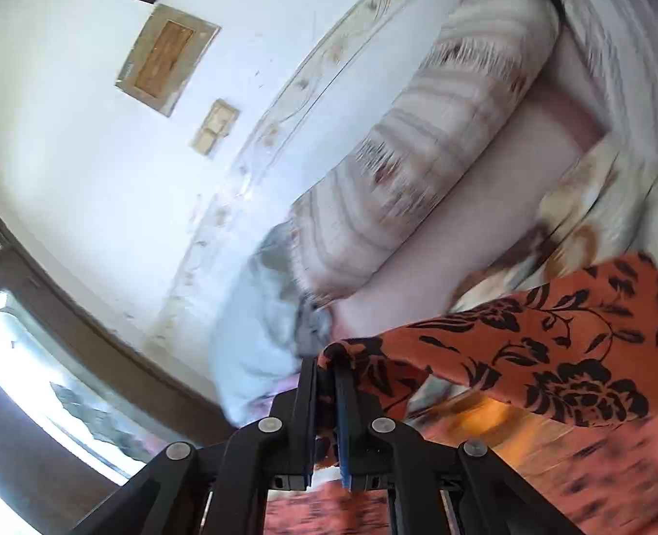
Prompt: Could you estimate how far the spot at pixel (x=281, y=232) is from the camera? Measure in meters. Just the number.
Response: 0.865

Prompt: Could you estimate how far the spot at pixel (x=173, y=158) is from the camera? Measure in meters. Just the number.
Response: 0.792

Prompt: Could you estimate how far the spot at pixel (x=433, y=434) is from the camera? Measure in meters. Just the number.
Response: 0.372

Prompt: Could you estimate how far the spot at pixel (x=132, y=272) is from the camera? Measure in meters. Just the number.
Response: 1.023

Prompt: Could you estimate how far the spot at pixel (x=450, y=43) is from the camera? Measure in meters. Just the number.
Response: 0.384

Prompt: Could you estimate how far the spot at pixel (x=299, y=42) is from the camera? Measure in meters. Just the number.
Response: 0.610

Prompt: I need to know if the spot at pixel (x=191, y=70) is closer than 0.3 metres to the camera. (Y/N)
Response: N

